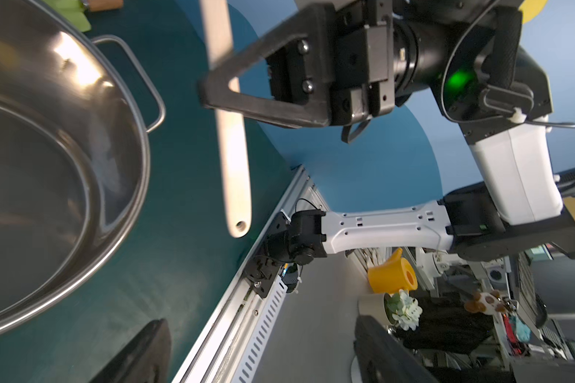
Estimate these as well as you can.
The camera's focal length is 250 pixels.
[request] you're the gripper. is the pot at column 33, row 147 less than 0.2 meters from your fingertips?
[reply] No
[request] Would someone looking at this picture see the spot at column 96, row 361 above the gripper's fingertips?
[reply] No
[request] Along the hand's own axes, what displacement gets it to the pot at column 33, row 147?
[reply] Left: 0.287 meters, then down: 0.023 meters, then forward: 0.225 meters
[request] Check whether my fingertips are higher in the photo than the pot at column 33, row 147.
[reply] No
